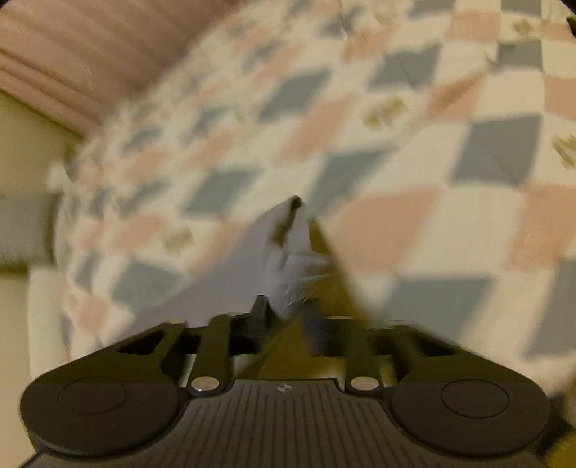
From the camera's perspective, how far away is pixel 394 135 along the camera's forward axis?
1.223 ft

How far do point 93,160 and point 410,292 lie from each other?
3.823ft

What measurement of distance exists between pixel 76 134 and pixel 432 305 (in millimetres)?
2215

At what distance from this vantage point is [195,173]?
58.6 centimetres

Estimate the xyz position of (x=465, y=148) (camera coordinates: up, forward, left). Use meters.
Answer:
(0.142, 0.307, -0.259)

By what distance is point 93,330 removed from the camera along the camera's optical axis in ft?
1.836

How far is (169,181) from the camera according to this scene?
62.2cm

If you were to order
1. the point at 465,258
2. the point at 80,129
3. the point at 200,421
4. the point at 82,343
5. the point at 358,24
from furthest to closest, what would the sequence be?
the point at 80,129
the point at 82,343
the point at 358,24
the point at 465,258
the point at 200,421

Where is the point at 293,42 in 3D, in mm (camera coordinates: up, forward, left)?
(524, 548, -19)

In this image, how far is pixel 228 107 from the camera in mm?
610

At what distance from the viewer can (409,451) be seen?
0.035 metres

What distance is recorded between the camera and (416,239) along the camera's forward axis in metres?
0.312

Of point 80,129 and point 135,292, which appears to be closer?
point 135,292

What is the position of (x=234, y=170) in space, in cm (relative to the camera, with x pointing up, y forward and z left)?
(15.6, 53.2, 10.7)

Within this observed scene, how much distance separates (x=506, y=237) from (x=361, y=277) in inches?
7.95

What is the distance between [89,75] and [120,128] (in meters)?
0.907

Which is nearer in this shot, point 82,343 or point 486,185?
point 486,185

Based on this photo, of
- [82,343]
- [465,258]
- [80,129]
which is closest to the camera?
[465,258]

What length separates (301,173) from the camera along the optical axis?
1.485ft

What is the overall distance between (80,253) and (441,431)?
0.962 meters

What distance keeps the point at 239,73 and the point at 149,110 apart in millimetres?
439

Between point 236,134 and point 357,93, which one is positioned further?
point 236,134

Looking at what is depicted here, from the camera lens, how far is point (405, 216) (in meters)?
0.329
